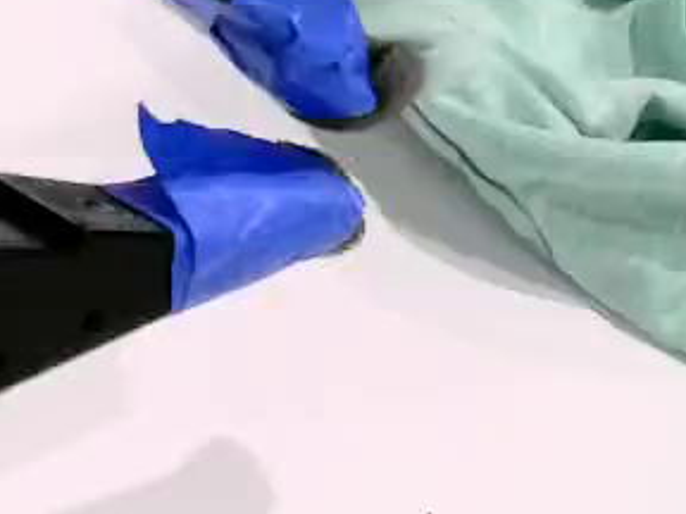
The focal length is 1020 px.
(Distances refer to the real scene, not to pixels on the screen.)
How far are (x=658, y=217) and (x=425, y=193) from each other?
4.9cm

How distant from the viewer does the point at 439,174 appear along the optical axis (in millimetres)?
208

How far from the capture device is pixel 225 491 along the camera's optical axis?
157 millimetres

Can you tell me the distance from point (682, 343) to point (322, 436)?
2.54 inches

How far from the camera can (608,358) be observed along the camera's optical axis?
0.17 meters

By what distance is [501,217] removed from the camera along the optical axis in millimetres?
199

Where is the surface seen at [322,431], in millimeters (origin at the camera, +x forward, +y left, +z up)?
(164, 3, -30)

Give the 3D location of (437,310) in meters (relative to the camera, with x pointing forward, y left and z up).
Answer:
(0.182, -0.017, -0.011)

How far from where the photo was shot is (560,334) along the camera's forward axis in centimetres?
17.8

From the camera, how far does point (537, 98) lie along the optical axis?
0.19 metres

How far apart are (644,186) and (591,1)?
0.08 m

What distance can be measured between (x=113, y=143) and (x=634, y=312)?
0.356 ft

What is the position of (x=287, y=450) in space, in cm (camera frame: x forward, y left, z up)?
(16.2, 0.8, -3.3)

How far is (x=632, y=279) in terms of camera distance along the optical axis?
0.18 m

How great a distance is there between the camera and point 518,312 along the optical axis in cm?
18.2

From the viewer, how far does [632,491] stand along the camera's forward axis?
15.6 centimetres

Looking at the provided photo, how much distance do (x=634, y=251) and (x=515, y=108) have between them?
3.7 cm
